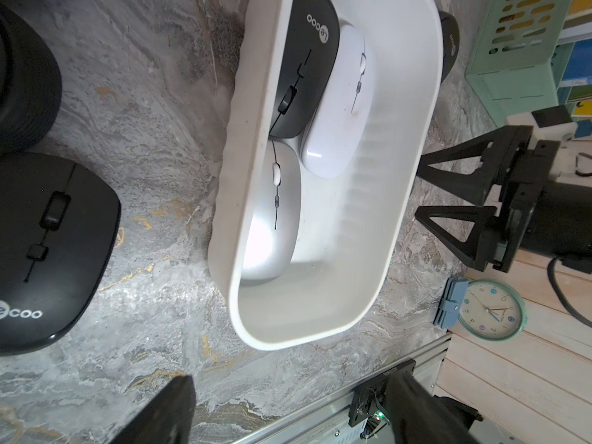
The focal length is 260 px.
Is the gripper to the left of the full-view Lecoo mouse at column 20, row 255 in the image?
Nope.

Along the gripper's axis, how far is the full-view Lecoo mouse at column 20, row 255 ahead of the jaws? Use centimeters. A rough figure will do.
4 centimeters ahead.

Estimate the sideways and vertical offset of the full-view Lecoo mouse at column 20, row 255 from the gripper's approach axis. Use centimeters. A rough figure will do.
The gripper should go 12 centimeters left and 3 centimeters up.

